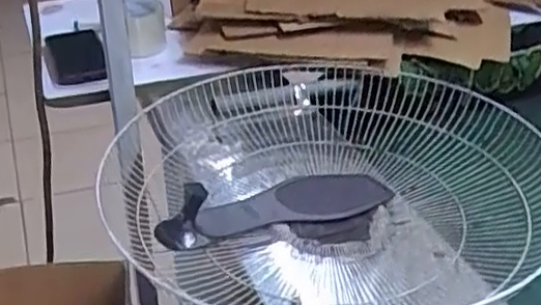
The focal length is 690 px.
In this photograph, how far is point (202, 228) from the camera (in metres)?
0.657

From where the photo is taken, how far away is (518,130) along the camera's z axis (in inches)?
28.25

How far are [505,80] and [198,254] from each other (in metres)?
0.633

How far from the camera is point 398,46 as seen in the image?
98.4cm

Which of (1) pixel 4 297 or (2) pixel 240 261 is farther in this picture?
(1) pixel 4 297

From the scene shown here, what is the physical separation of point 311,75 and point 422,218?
0.289 metres

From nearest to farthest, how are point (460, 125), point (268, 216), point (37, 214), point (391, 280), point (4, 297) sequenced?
point (391, 280), point (268, 216), point (460, 125), point (4, 297), point (37, 214)

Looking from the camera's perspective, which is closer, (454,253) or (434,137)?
(454,253)

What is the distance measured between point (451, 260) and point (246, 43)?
0.487 metres

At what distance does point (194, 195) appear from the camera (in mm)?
625

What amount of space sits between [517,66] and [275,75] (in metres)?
0.408

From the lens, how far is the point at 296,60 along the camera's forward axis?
0.889m

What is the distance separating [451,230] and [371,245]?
7.9 centimetres

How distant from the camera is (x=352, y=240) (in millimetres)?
662

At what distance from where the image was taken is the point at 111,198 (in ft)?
3.075

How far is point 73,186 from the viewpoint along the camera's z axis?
2064mm

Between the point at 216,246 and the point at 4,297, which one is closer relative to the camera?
the point at 216,246

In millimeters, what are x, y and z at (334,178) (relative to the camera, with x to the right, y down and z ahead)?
(69, 29, 746)

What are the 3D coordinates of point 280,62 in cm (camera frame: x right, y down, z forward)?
(1.3, -11.6, 88.7)

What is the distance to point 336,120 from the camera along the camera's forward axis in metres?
0.853

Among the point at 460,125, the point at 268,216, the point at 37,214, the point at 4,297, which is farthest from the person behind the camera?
the point at 37,214

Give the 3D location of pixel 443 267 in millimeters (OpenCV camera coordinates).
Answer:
(156, 103, 620)

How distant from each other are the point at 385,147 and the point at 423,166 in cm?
5.7
